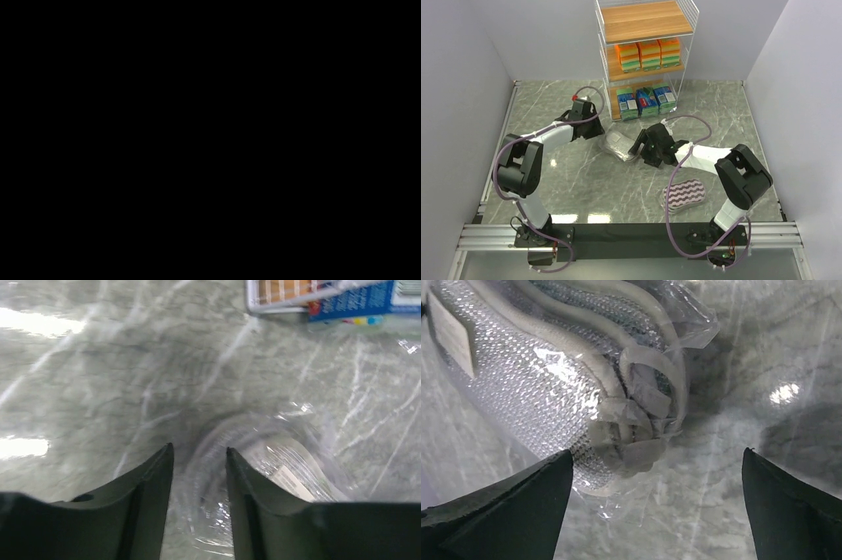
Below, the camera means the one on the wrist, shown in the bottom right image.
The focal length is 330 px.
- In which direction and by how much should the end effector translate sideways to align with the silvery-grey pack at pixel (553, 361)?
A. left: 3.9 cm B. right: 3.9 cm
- A.
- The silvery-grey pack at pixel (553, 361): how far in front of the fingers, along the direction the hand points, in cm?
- 1.7 cm
